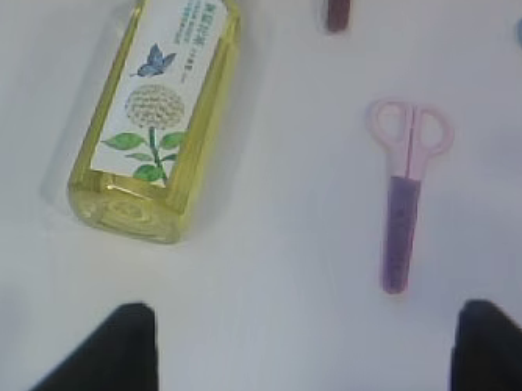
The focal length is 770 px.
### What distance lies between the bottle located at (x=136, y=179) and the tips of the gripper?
around 25.6 centimetres

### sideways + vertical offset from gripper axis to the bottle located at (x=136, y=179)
left 7.7 centimetres, then down 7.0 centimetres

